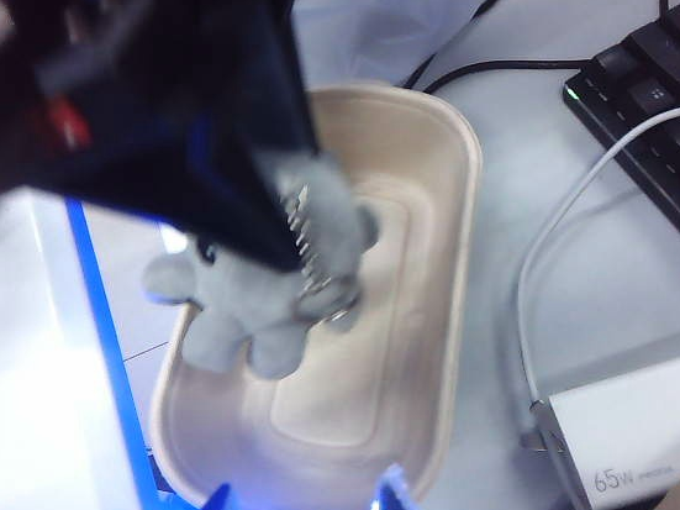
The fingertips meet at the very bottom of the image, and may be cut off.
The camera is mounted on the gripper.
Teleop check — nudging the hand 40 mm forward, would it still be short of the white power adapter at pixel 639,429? Yep.
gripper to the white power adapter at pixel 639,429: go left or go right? right
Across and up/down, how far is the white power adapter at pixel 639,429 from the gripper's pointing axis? 108 mm to the right; 71 mm down.
